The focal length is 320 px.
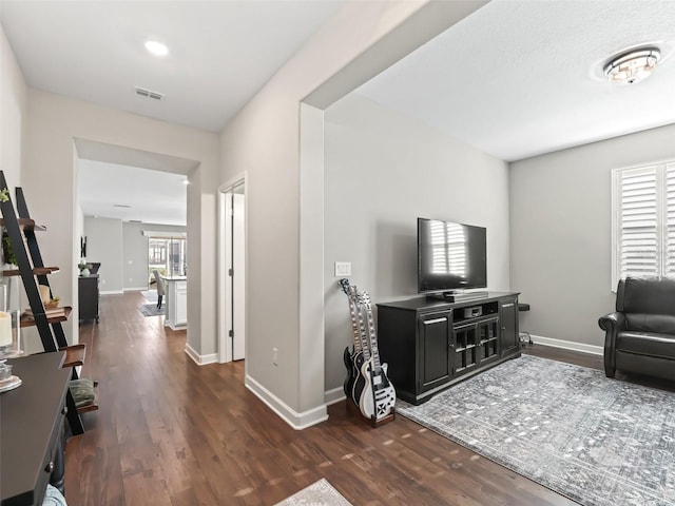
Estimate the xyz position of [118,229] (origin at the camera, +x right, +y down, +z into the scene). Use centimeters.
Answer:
(-781, -85, 1137)

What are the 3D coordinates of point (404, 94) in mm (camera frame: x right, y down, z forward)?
(649, -1538, 3088)

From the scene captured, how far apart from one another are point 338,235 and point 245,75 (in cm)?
158

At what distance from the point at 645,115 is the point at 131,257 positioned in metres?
14.5

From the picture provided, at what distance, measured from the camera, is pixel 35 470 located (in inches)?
29.7

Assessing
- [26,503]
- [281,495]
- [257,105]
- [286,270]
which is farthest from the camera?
[257,105]

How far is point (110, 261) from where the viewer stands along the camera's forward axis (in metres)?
11.2

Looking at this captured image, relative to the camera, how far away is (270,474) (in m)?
1.85

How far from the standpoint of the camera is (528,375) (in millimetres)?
3387

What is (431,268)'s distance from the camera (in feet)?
10.8

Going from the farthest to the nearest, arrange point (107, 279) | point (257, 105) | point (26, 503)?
1. point (107, 279)
2. point (257, 105)
3. point (26, 503)

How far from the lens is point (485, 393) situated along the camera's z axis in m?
2.93

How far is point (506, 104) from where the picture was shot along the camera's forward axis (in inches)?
129

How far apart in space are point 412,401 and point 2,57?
152 inches

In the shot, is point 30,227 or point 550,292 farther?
point 550,292

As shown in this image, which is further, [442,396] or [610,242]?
[610,242]

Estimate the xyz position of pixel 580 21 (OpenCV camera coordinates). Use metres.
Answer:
(1.62, -1.55, 2.13)

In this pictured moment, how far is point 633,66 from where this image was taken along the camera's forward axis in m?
2.47

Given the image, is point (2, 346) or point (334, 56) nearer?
point (2, 346)

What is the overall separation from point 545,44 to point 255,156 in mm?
2492

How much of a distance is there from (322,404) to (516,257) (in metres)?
4.06

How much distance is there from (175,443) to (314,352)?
3.65 ft

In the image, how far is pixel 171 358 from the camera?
404 cm
